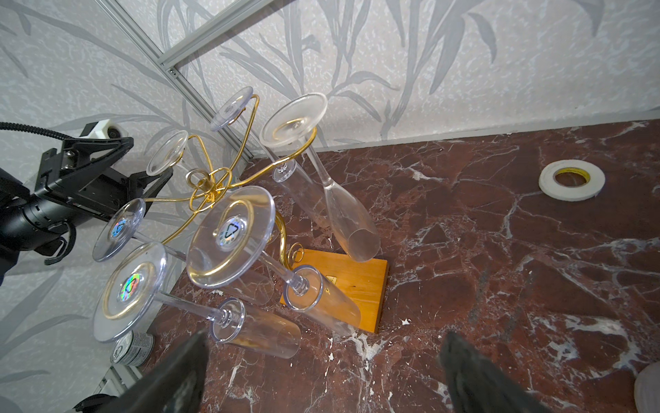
The camera's distance to the spot at (425,347) comes out to 35.5 centimetres.
A straight line from the spot at (550,362) to the spot at (332,214) would be 32.2 centimetres long.
Straight-line distance, the spot at (124,116) to the spot at (425,347): 91.6 centimetres.
The spot at (417,354) has a depth from the camera of 35.5 centimetres.
